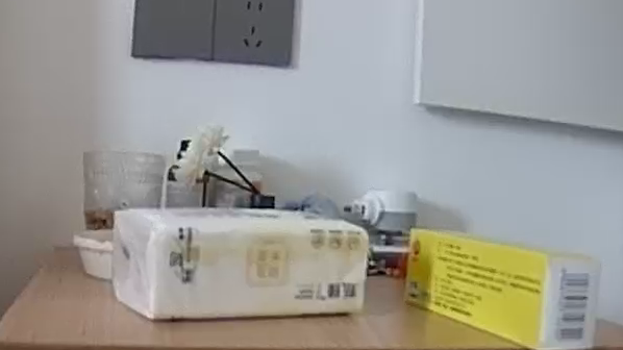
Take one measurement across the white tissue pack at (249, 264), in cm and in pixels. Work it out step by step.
True size ~ 15.3 cm
Opposite edges: (113, 264), (366, 264)
Size in pixels = 366 - 113 = 253 px
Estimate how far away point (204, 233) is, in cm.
41.8
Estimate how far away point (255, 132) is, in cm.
80.9
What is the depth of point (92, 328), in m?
0.397
